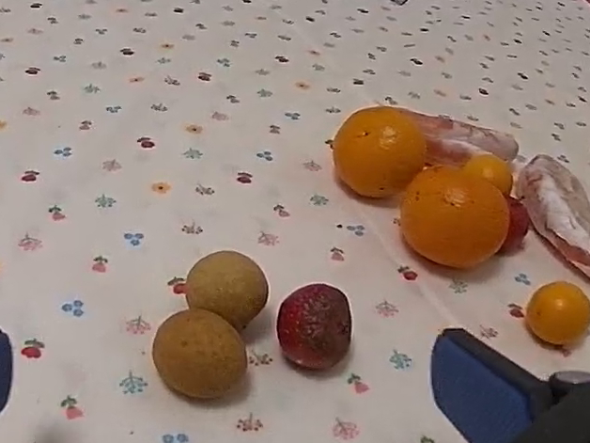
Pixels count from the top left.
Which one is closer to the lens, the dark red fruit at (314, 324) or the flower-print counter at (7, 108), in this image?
It's the dark red fruit.
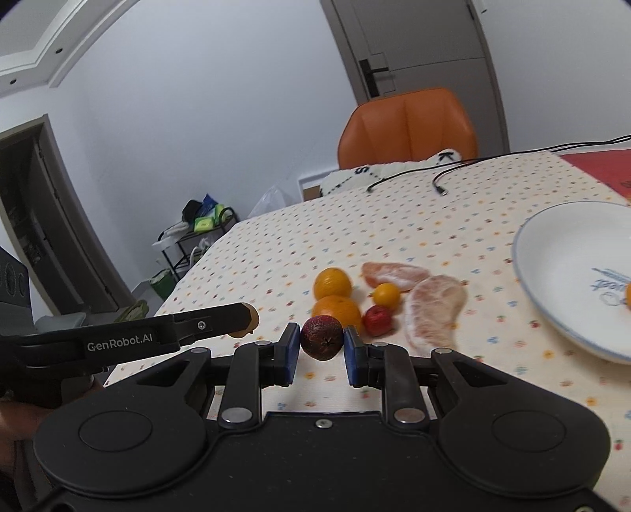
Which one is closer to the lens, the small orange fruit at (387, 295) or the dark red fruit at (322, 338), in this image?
It's the dark red fruit.
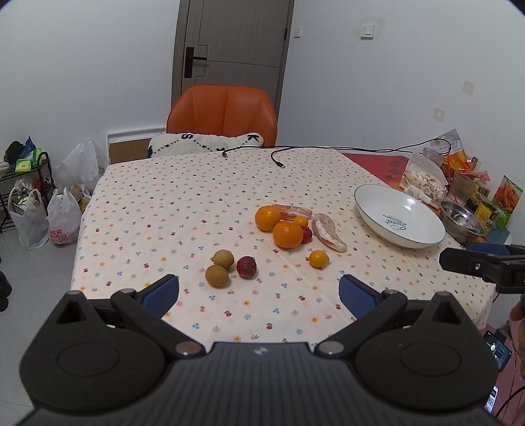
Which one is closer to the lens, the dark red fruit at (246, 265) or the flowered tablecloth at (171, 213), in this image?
It's the dark red fruit.
